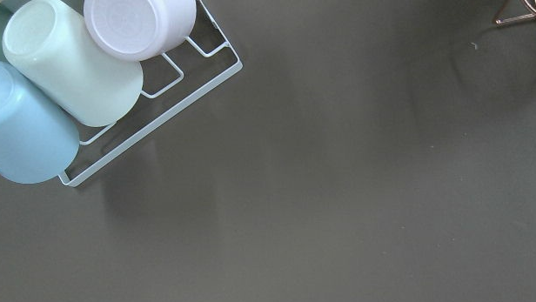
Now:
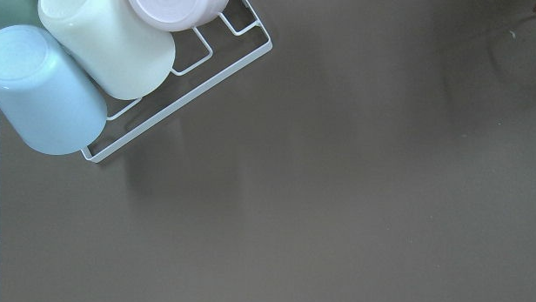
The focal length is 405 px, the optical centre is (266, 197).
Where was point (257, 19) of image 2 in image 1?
[226, 40]
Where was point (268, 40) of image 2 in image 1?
[237, 60]
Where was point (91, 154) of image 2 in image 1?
[69, 178]
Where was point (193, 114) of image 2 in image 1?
[168, 135]
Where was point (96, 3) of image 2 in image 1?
[58, 37]
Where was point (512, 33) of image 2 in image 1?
[474, 45]
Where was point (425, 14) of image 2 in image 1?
[389, 29]
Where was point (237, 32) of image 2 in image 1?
[206, 54]
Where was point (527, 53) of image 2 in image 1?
[489, 64]
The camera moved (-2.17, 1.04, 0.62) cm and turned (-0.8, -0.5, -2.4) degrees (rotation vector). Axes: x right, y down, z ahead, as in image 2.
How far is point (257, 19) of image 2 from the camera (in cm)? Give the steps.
Same point in image 1: (226, 40)
Lens distortion: small
Corrected for the turn = (226, 40) rotated by (0.8, 0.5, 2.4) degrees = (236, 32)
Disparity in x = 236 - 257 = -21 px
Pixels from centre = 236 - 266 = -30 px
Depth = (focal length * move right - pixels from centre * move ahead) / disparity = (405 * (-2.17) - (-30) * 0.62) / (-21) = (-878.85 - (-18.6)) / (-21) = -860.25 / (-21) = 41.0 cm
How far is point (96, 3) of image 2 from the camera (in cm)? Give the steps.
Same point in image 1: (58, 37)
Lens distortion: small
Corrected for the turn = (58, 37) rotated by (0.8, 0.5, 2.4) degrees = (68, 23)
Disparity in x = 68 - 96 = -28 px
Pixels from centre = 68 - 266 = -198 px
Depth = (focal length * move right - pixels from centre * move ahead) / disparity = (405 * (-2.17) - (-198) * 0.62) / (-28) = (-878.85 - (-122.76)) / (-28) = -756.09 / (-28) = 27.0 cm
